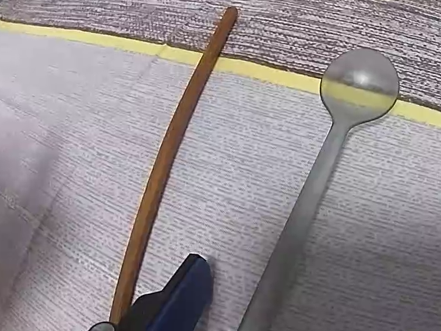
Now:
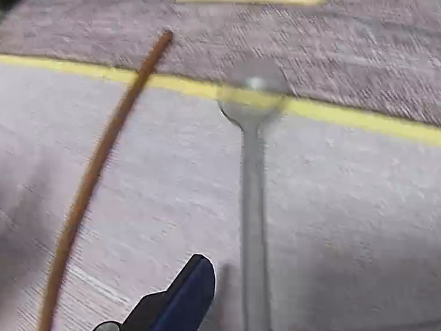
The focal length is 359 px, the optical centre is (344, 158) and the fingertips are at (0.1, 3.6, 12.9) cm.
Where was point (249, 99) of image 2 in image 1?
[357, 98]
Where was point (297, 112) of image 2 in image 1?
[404, 115]
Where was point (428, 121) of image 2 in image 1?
out of view
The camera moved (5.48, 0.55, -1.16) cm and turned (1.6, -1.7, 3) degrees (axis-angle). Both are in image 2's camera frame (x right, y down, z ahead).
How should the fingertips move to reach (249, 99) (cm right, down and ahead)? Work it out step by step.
Same point in image 1: (357, 98)
Lens distortion: small
With the camera's turn undone = (357, 98) rotated by (-1.6, 1.7, -3) degrees = (365, 107)
Shift in x = 365 − 249 = 116 px
Pixels from centre = 365 − 344 = 21 px
Depth = (focal length × move right − pixels from centre × move ahead) ÷ shift = (359 × 5.48 − 21 × (-1.16)) ÷ 116 = (1967.32 − (-24.36)) ÷ 116 = 1991.68 ÷ 116 = 17.2 cm
Right of the camera ≈ -4.7 cm
Down from the camera ≈ -2.9 cm
Offset = (right, down, depth) − fingertips = (-4.7, -2.9, 17.2) − (0.1, 3.6, 12.9) = (-4.8, -6.5, 4.3) cm
Would closing now pinch that exact spot? no
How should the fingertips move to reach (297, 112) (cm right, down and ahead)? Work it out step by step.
Same point in image 1: (404, 115)
Lens distortion: small
With the camera's turn undone = (404, 115) rotated by (-1.6, 1.7, -3) degrees = (413, 122)
Shift in x = 413 − 297 = 116 px
Pixels from centre = 413 − 344 = 69 px
Depth = (focal length × move right − pixels from centre × move ahead) ÷ shift = (359 × 5.48 − 69 × (-1.16)) ÷ 116 = (1967.32 − (-80.04)) ÷ 116 = 2047.36 ÷ 116 = 17.6 cm
Right of the camera = (x − centre x) × depth ÷ focal length = (297 − 344) × 17.6 ÷ 359 = -2.3 cm
Down from the camera = (y − centre y) × depth ÷ focal length = (112 − 158) × 17.6 ÷ 359 = -2.3 cm
Offset = (right, down, depth) − fingertips = (-2.3, -2.3, 17.6) − (0.1, 3.6, 12.9) = (-2.4, -5.9, 4.7) cm
Would closing now pinch that exact spot? no
